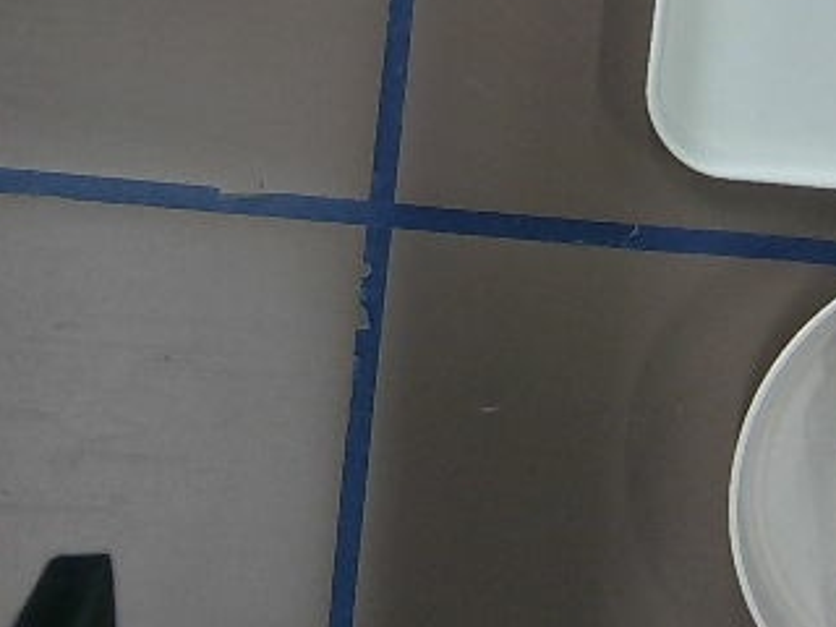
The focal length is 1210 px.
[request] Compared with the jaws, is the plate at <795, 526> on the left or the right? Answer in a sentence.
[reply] To center on the plate at <795, 526>, the arm must translate right.
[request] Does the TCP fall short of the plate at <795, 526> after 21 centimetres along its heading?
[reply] Yes.
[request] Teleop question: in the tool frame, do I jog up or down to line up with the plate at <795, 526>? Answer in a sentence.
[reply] To aim directly at the plate at <795, 526>, the end effector must shift, in its own frame, down.
